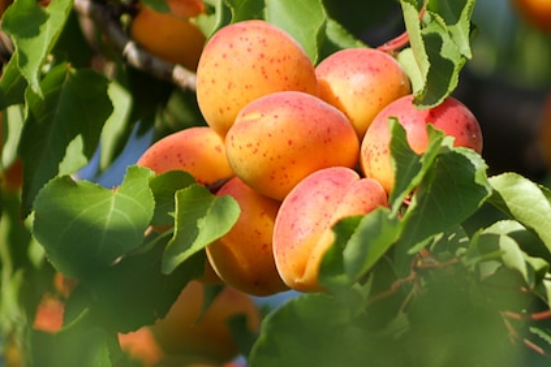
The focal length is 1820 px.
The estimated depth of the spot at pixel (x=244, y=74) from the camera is 25 in.
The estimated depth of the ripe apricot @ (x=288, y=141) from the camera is 24 in.
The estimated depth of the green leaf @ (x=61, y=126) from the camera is 27 in.
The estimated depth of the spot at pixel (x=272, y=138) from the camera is 24 in.
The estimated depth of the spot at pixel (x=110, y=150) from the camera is 30 in.
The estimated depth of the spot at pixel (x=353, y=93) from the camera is 25 in.
